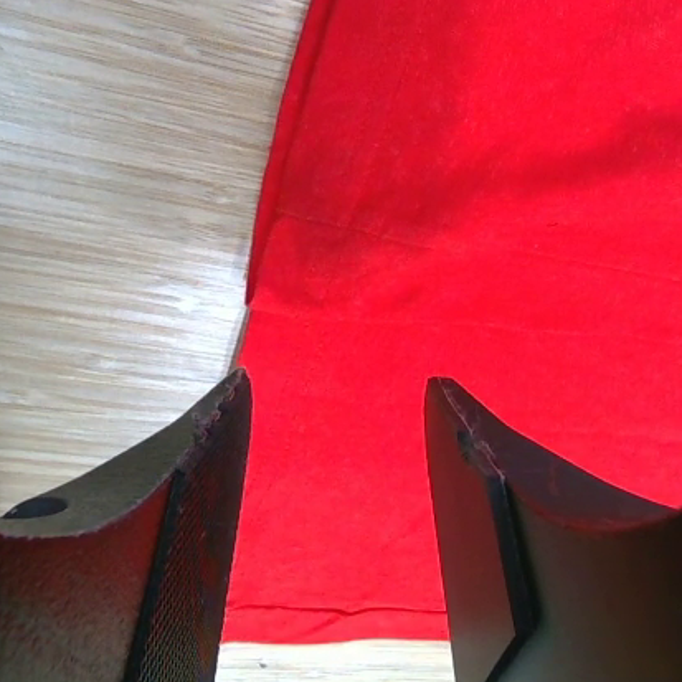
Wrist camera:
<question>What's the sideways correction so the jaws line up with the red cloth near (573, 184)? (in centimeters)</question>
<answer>6.5 to the right</answer>
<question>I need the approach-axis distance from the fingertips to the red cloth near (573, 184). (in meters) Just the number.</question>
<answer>0.063</answer>
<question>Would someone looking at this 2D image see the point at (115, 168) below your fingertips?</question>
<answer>no</answer>
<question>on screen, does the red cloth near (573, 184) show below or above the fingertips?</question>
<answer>above</answer>
